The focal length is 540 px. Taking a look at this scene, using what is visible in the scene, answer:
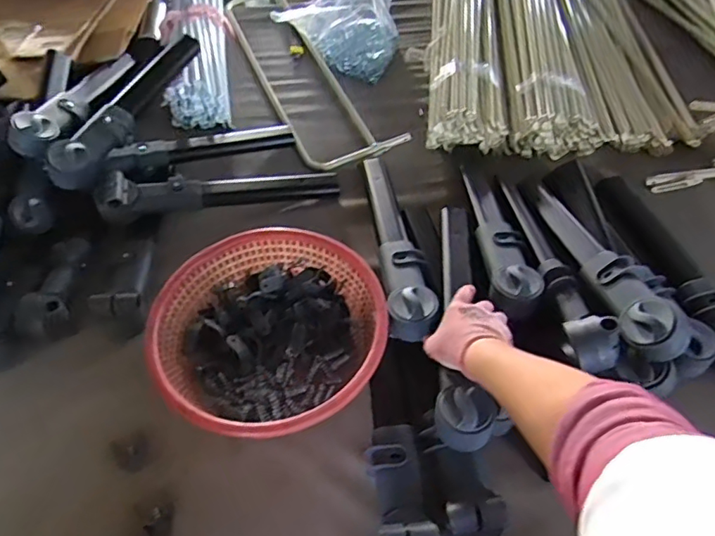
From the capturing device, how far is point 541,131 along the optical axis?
37.34 inches

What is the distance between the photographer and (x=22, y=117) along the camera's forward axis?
0.86 metres

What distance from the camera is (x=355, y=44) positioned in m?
1.20

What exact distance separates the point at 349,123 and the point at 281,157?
15.5 centimetres

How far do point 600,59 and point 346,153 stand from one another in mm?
535

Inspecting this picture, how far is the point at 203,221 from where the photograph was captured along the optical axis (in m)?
0.91

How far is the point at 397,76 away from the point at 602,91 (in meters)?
0.41

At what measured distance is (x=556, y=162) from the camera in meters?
0.99

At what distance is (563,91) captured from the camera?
979mm

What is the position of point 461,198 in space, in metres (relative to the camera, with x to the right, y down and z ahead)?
(0.174, -0.117, 0.903)

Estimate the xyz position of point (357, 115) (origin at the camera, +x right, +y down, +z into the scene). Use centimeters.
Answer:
(-0.1, -30.3, 107.6)

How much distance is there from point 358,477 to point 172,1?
1.21m

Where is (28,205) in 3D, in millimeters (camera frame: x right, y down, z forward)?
(-527, -101, 866)

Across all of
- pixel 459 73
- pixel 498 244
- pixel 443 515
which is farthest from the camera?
pixel 459 73

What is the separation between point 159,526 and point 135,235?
0.45 meters

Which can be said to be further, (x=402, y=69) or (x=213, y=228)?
(x=402, y=69)

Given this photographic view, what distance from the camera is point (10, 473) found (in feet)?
2.92

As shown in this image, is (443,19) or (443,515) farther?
(443,19)

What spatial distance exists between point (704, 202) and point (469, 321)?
548 mm

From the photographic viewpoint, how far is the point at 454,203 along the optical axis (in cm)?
89.9

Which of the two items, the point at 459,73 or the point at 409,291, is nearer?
the point at 409,291

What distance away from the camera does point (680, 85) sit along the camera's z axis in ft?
3.53

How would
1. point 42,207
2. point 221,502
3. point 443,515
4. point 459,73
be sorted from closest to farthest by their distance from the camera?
point 443,515
point 221,502
point 42,207
point 459,73
